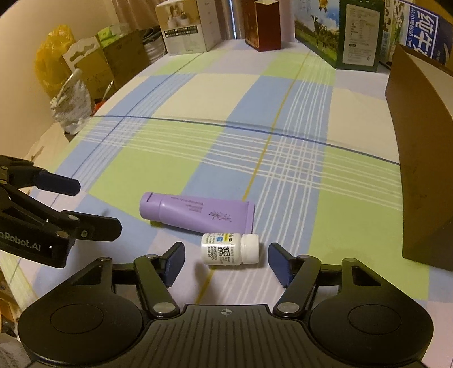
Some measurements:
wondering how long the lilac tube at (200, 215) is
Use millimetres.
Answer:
112 millimetres.
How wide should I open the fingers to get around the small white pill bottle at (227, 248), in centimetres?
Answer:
2.6 centimetres.
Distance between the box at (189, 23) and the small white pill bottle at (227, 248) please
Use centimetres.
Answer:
58.8 centimetres.
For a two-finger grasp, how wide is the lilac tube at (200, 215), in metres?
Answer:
0.033 metres.
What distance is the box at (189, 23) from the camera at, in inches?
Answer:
17.0 inches.
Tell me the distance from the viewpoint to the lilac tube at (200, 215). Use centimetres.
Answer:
19.3 centimetres.
